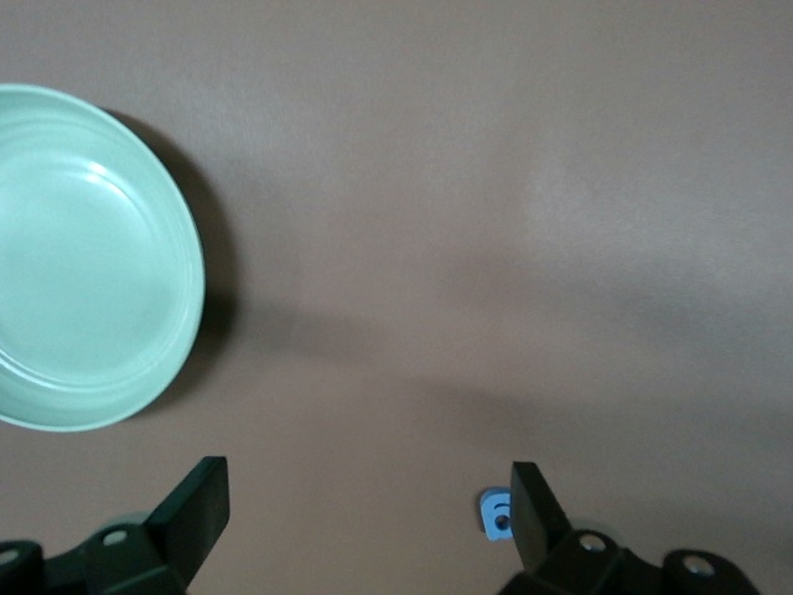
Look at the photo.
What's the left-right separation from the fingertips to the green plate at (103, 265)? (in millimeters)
Roughly 172 mm to the left for the green plate at (103, 265).

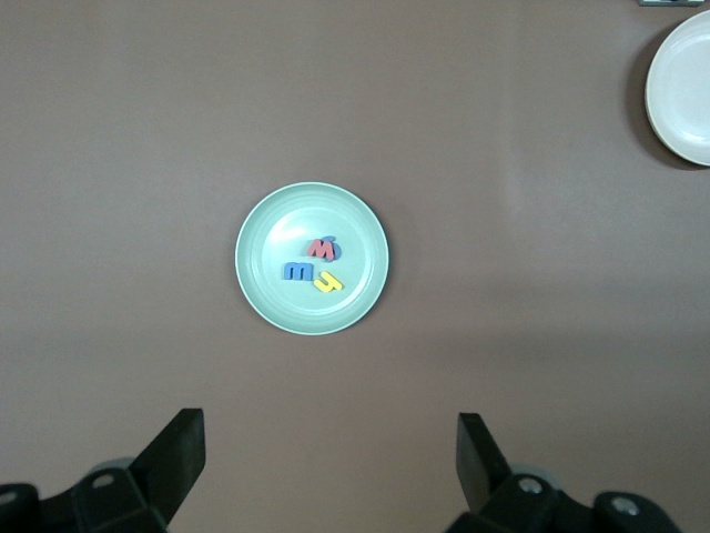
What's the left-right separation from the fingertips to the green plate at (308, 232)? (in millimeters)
Roughly 57 mm to the left for the green plate at (308, 232).

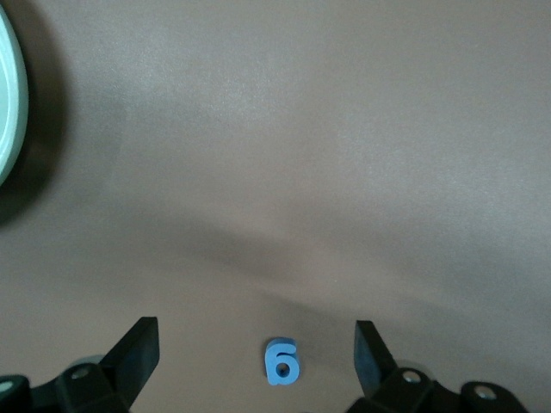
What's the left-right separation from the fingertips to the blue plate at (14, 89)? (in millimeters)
Roughly 144 mm to the left for the blue plate at (14, 89).

